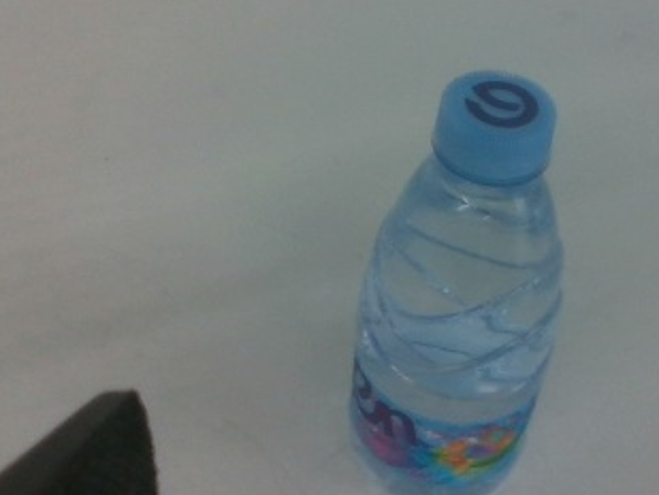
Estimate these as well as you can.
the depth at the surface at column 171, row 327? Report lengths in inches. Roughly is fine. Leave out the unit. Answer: 16
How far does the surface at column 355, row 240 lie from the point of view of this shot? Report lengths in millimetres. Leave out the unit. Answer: 443
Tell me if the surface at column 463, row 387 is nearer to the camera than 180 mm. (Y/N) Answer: N
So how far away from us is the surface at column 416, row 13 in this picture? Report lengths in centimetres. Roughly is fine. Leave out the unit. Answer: 58
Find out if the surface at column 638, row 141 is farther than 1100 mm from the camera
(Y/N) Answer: N
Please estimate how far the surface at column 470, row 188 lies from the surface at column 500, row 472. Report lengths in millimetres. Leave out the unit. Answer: 131
